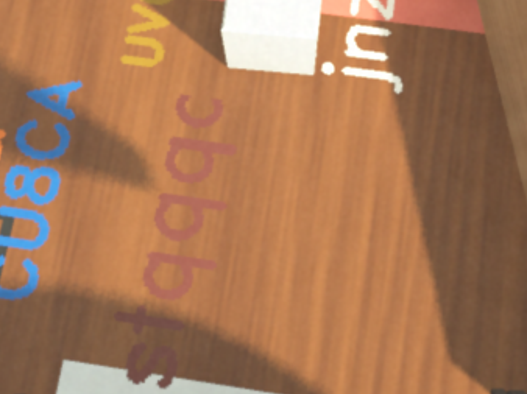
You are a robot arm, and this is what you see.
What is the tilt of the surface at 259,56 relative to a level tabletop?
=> Around 90 degrees.
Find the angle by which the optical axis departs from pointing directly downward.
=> Around 14 degrees.
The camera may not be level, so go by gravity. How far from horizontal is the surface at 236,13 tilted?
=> Around 0 degrees.
